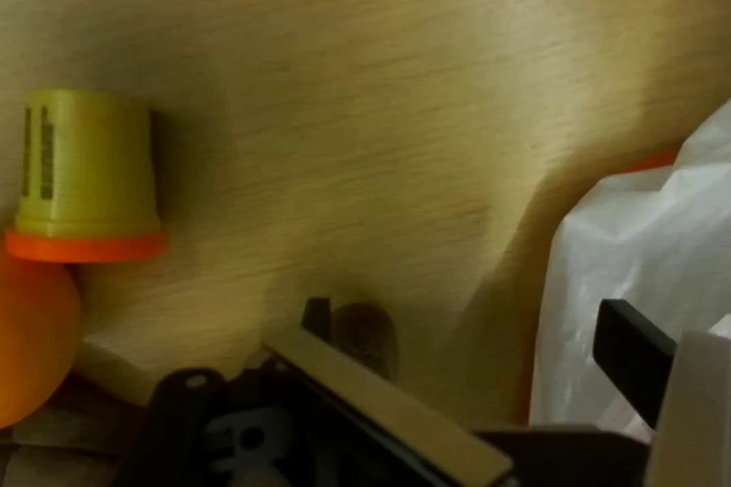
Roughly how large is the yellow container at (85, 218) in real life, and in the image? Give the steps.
Real size ~ 5.3 cm
Edges: (85, 91), (85, 262)
Size in the image = 262 - 91 = 171 px
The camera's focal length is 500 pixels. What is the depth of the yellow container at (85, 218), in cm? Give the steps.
Distance = focal length * real size / size in the image = 500 * 5.3 / 171 = 15.5 cm
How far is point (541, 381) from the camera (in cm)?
19.9
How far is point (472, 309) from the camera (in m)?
0.23
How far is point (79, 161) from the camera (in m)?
0.16
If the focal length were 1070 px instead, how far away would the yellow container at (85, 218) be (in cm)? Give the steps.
Distance = focal length * real size / size in the image = 1070 * 5.3 / 171 = 33.2 cm
